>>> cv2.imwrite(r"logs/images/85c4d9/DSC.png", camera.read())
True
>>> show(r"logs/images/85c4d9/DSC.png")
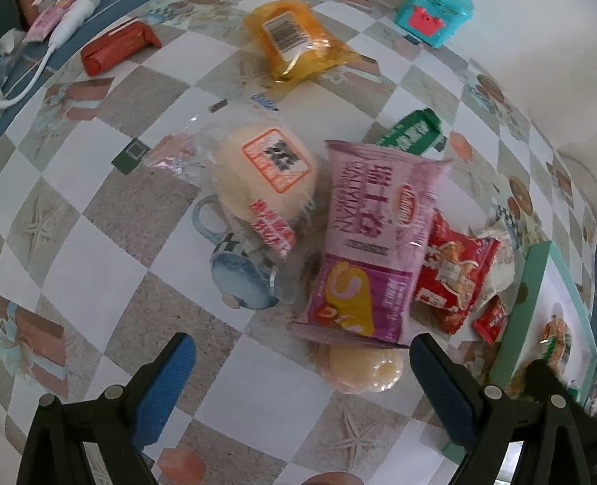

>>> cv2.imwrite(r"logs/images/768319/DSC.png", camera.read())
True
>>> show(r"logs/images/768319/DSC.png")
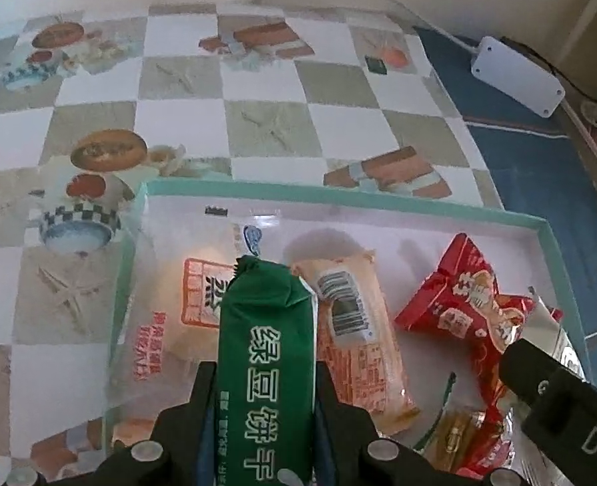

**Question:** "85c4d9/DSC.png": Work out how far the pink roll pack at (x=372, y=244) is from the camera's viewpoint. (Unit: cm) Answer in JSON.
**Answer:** {"result_cm": 11.0}

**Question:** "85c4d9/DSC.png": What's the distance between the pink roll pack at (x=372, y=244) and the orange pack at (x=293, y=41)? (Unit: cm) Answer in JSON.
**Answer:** {"result_cm": 14.9}

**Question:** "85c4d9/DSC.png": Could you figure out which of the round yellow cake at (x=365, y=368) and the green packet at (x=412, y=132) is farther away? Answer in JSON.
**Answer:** {"result": "green packet"}

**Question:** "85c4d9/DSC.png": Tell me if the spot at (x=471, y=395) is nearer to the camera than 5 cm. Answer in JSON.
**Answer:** {"result": false}

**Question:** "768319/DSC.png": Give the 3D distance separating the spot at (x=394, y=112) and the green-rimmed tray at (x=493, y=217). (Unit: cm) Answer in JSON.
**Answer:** {"result_cm": 12.7}

